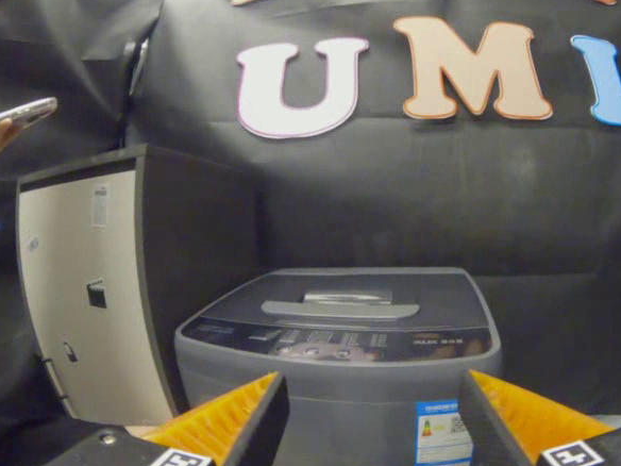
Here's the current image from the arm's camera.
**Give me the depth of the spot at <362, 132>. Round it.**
Roughly 46 centimeters.

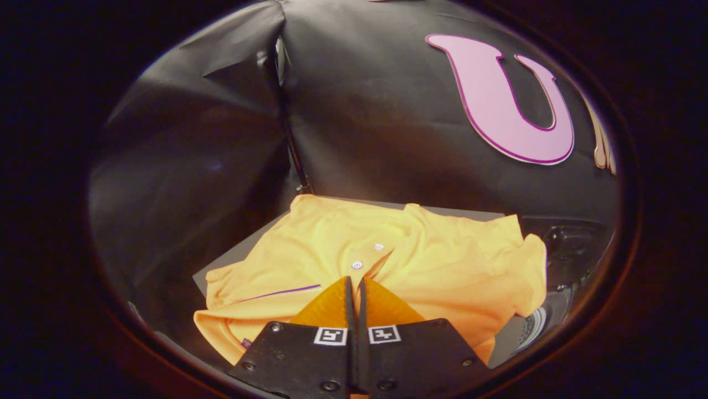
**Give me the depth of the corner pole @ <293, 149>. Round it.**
Roughly 36 centimeters.

